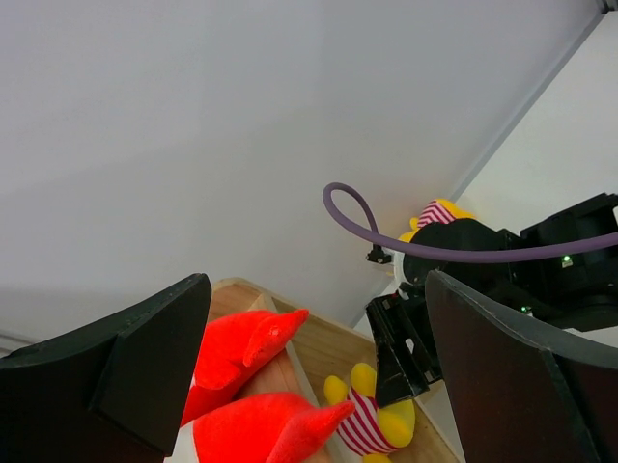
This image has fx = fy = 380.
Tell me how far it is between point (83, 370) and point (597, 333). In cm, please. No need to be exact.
67

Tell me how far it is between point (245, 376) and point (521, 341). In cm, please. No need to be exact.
29

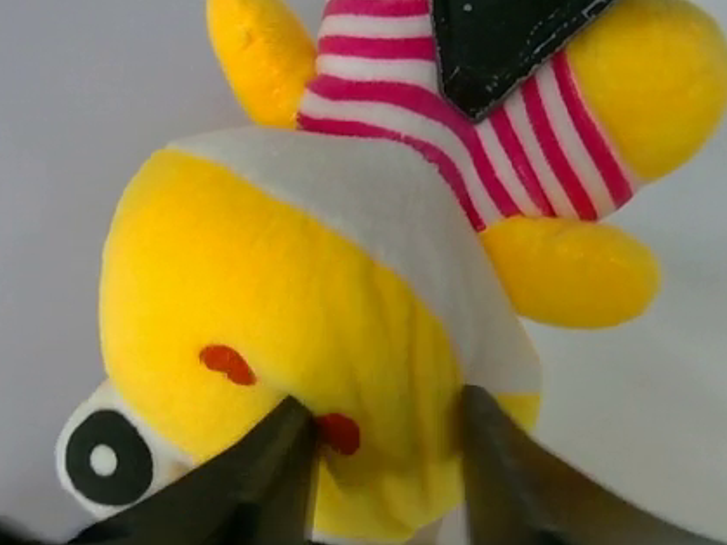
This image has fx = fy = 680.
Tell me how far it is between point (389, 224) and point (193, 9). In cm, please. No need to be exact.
50

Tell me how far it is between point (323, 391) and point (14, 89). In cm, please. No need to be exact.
47

